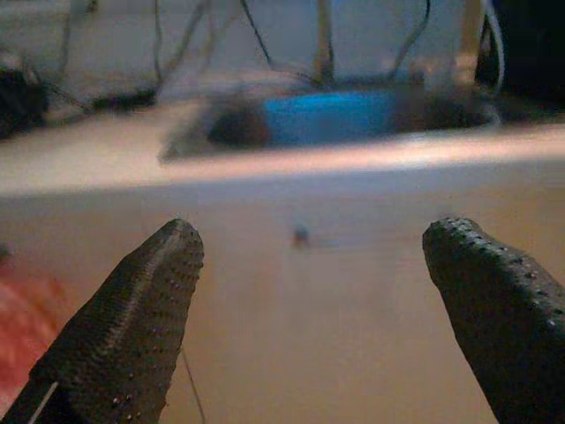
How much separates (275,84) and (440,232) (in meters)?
0.798

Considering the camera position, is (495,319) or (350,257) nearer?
(495,319)

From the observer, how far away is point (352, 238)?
413 millimetres

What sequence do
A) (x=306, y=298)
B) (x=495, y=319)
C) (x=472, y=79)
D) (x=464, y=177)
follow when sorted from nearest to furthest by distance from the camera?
(x=495, y=319), (x=464, y=177), (x=306, y=298), (x=472, y=79)

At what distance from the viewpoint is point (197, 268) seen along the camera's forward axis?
98 millimetres

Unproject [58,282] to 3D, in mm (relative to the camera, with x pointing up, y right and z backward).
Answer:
(-91, -292, -459)

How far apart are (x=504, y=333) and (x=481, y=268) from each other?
1.3cm

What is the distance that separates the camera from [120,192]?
0.397 meters

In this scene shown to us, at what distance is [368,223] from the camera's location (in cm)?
40.3

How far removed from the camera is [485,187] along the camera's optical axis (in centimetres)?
37.9

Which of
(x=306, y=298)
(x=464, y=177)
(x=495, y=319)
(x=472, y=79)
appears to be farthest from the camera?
(x=472, y=79)

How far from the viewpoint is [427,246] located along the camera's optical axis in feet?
0.319

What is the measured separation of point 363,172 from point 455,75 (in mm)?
478

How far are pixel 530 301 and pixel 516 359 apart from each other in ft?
0.038

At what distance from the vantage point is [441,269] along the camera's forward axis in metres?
0.091

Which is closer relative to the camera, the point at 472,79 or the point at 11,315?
the point at 11,315

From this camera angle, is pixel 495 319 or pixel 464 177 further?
pixel 464 177

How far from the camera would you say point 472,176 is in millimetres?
373

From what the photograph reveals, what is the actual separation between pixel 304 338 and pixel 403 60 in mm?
650

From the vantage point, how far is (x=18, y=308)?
446mm

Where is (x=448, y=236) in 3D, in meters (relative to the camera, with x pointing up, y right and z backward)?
(-0.006, 0.040, -0.088)

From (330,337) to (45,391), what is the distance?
0.478 meters

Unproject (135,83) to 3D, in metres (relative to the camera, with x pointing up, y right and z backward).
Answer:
(0.301, -0.349, -0.831)
